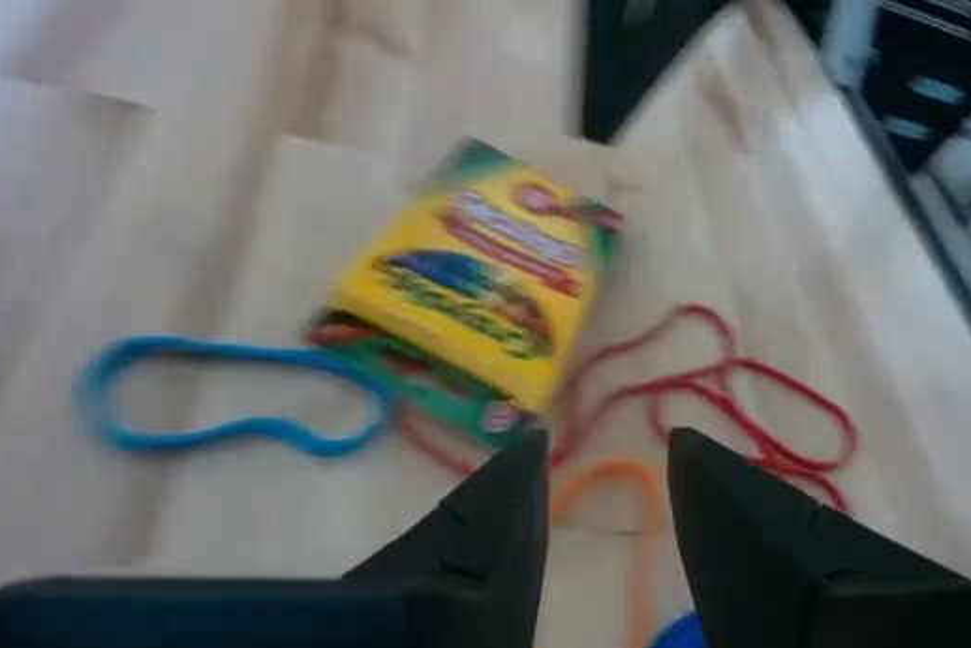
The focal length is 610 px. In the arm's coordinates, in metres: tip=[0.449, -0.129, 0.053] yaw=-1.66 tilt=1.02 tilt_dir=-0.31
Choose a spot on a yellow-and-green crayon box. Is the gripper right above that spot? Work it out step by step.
Yellow-and-green crayon box: at (474, 282)
Where the gripper would land: (511, 561)
Error right in the image ≈ -0.020 m
Error up in the image ≈ 0.082 m
Image right, in the arm's axes = (cos(yaw), sin(yaw)) = (cos(-1.66), sin(-1.66)) = (-0.089, -0.996)
Image up, in the arm's axes = (-sin(yaw), cos(yaw)) = (0.996, -0.089)
Move = error right × image right + error up × image up = -0.020 × (-0.089, -0.996) + 0.082 × (0.996, -0.089) = (0.083, 0.013) m
Target = tip + move = (0.449, -0.129) + (0.083, 0.013) = (0.532, -0.116) m
Distance to move = √(0.083² + 0.013²) = 0.084 m
Lined up (within 0.02 m)? 0.084 ≥ 0.02, so no
